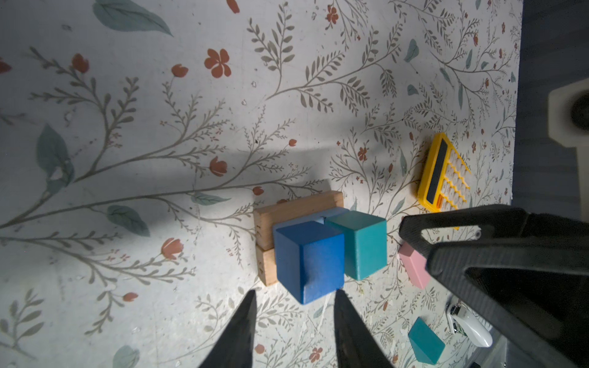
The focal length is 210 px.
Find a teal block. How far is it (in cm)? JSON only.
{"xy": [428, 346], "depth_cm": 26.8}
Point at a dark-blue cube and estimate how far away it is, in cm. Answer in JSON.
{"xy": [307, 243], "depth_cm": 10.5}
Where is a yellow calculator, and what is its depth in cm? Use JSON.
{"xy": [446, 177], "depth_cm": 26.2}
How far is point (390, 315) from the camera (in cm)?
25.2
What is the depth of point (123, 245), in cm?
11.2
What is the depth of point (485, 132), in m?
0.357
